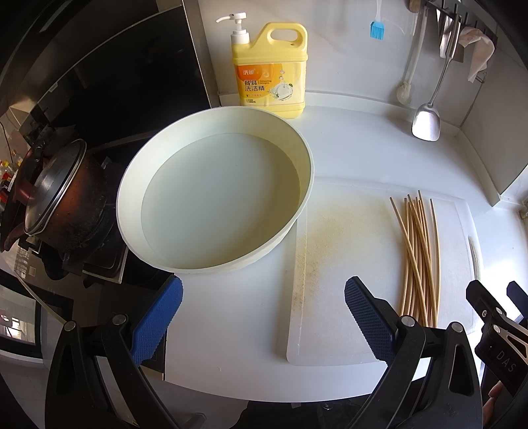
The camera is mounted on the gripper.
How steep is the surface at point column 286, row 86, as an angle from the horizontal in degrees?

approx. 90 degrees

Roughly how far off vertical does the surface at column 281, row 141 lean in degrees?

approx. 8 degrees

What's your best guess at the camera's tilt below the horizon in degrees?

approx. 60 degrees

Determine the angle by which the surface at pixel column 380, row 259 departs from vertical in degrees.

approx. 89 degrees

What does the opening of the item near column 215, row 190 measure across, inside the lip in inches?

approx. 10.9 inches

